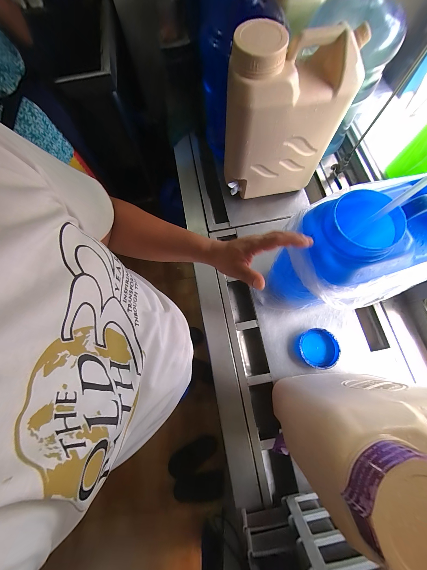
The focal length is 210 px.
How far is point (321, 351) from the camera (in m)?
0.654
